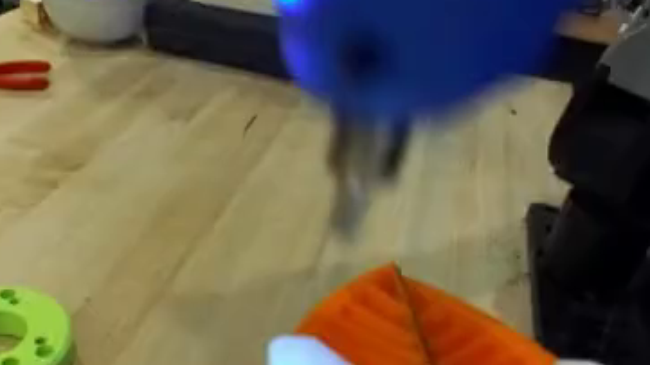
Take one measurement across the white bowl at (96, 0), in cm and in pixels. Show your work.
True size ≈ 13.0 cm
Edges: (42, 4), (148, 4)
Size in pixels = 148 - 42 = 106 px
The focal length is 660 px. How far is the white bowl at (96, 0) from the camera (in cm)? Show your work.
Distance = focal length × true size / size in pixels = 660 × 13.0 / 106 = 80.9 cm
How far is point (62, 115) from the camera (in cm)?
66.3
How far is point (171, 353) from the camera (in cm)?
40.0
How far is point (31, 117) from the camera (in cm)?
65.3
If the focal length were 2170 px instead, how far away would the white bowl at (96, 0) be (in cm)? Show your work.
Distance = focal length × true size / size in pixels = 2170 × 13.0 / 106 = 266.1 cm
